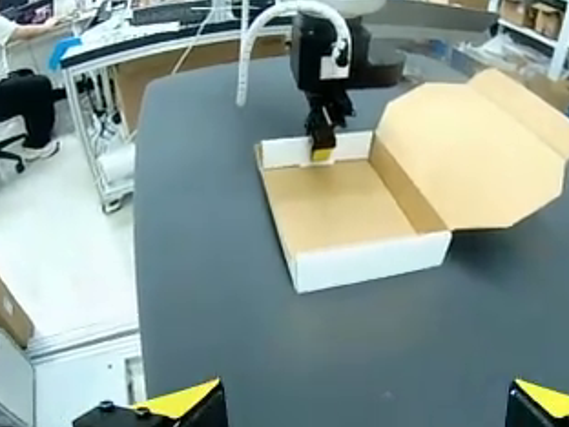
Can you tell me which is farther away, the spot at pixel (205, 254) or the spot at pixel (358, 250)?
Answer: the spot at pixel (205, 254)
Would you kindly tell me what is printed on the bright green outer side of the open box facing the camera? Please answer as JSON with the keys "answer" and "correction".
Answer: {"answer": null, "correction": "The outer side of the open box facing the camera is white, not bright green, and no printing is visible on it."}
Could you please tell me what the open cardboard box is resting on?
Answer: The open cardboard box is on the dark grey table.
i need the depth for the spot at pixel (391, 8)
(in centimeters) A rough figure will do.
Answer: about 183 cm
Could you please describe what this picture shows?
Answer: A robot's black and yellow gripper reaches down at the far edge of an open, empty cardboard box on a dark grey table, in a room that looks like a workshop or lab.
What's the distance to the spot at pixel (300, 260) from the camera position? (in centimeters) A rough figure will do.
Answer: about 29 cm
Guess how far the box at (338, 212) is from the lens. (in centimeters) A rough figure will do.
Answer: about 39 cm
